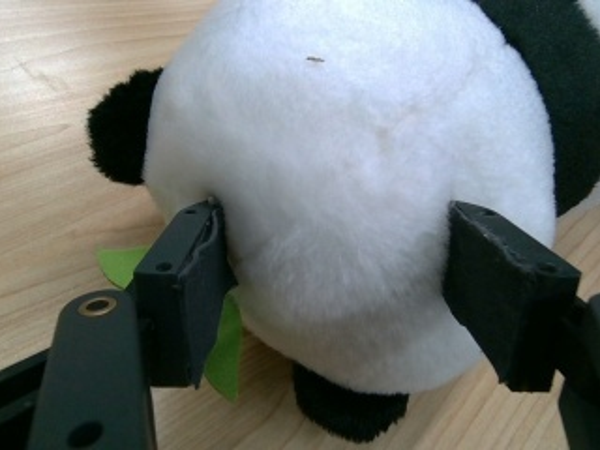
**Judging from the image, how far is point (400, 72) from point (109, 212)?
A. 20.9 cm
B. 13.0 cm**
B

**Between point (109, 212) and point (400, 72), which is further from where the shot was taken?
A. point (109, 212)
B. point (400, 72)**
A

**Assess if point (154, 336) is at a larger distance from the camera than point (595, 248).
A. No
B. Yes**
A

